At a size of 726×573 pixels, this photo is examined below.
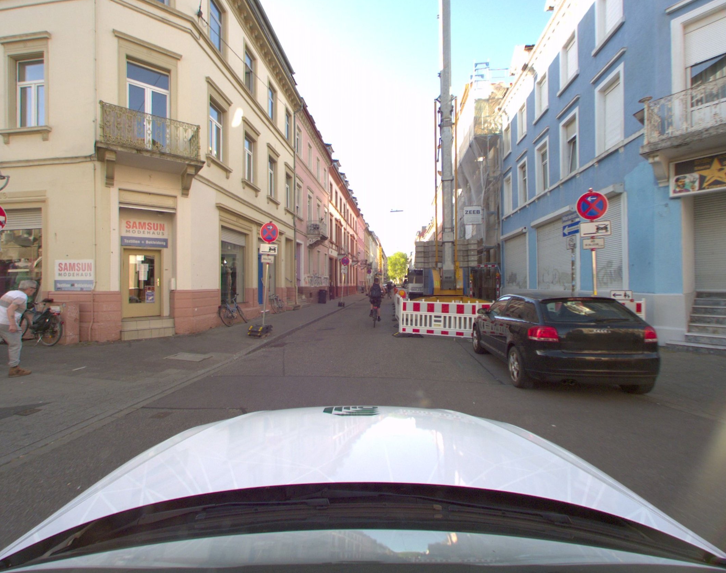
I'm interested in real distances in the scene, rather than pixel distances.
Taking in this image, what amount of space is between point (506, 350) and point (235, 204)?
10.5 metres

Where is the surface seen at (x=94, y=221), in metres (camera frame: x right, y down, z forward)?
(-6.82, -1.62, 8.03)

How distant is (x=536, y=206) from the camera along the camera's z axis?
14910mm

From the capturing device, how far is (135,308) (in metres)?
9.46

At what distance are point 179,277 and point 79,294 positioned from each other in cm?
231

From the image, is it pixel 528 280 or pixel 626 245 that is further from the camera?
pixel 528 280

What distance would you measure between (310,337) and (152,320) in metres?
4.35

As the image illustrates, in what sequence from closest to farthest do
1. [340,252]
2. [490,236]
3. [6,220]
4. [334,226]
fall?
[6,220] < [490,236] < [334,226] < [340,252]

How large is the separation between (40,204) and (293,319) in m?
8.63

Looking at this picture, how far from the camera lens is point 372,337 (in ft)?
31.5

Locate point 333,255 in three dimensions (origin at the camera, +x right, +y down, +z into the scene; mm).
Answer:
(-2842, -2856, 31107)

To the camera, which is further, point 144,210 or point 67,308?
point 144,210

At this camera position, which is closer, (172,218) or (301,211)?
(172,218)

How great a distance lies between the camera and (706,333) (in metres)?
7.65

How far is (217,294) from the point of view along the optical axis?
10.7 metres

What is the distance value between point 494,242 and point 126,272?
1943 cm

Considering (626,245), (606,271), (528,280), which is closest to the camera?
(626,245)

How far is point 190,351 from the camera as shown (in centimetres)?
752

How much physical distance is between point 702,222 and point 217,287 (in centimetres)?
1334

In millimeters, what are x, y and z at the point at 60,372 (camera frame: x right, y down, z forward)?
(-5351, 1504, 5630)

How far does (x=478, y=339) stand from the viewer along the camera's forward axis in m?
7.56

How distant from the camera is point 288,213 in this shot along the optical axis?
18.2 m

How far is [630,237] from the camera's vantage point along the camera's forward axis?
8986 mm
